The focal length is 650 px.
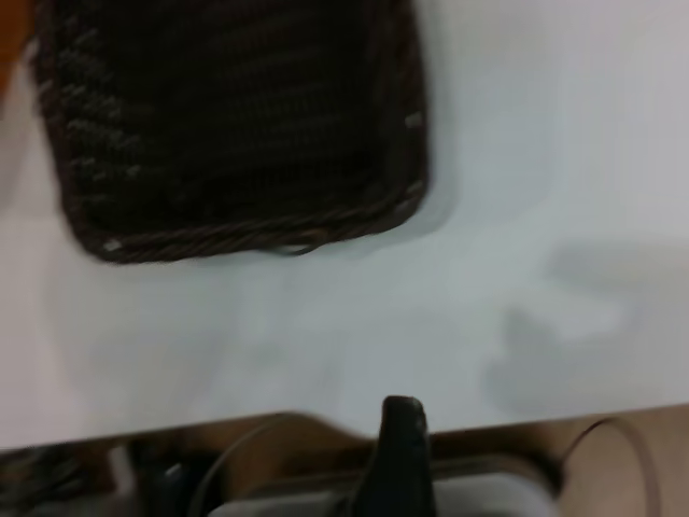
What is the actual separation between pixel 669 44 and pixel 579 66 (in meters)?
0.05

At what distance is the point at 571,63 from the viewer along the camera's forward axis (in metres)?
0.37

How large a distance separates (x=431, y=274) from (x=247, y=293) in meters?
0.12

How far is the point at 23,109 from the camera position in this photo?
1.530ft

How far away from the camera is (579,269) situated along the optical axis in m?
0.37

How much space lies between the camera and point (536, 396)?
0.38 metres

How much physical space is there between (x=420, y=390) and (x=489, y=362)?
0.04 metres

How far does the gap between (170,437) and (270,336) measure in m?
0.13

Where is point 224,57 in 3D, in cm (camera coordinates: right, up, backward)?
(-7.3, 13.3, -42.4)

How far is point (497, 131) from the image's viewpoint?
1.254 ft

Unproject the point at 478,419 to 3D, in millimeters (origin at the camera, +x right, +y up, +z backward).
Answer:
(83, -92, -390)

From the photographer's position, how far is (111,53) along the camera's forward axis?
42.9cm

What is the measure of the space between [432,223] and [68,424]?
0.29m

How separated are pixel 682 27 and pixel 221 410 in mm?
356

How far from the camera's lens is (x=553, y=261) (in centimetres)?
37.5

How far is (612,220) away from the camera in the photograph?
36.7 cm

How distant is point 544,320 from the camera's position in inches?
14.87

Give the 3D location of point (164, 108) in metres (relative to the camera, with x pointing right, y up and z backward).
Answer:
(-0.115, 0.103, -0.434)

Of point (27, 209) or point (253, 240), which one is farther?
point (27, 209)
